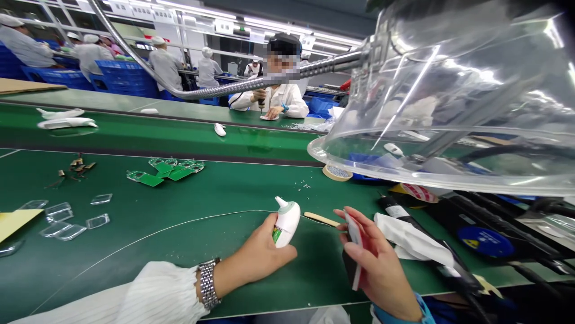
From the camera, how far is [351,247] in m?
0.159

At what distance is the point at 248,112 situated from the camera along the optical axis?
0.972m

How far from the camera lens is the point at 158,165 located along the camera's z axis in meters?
0.353

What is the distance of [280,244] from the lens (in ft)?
0.665

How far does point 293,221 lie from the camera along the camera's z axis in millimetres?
220

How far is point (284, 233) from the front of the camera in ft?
0.691

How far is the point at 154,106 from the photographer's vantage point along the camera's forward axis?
795 mm

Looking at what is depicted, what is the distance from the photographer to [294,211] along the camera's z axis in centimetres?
22.8
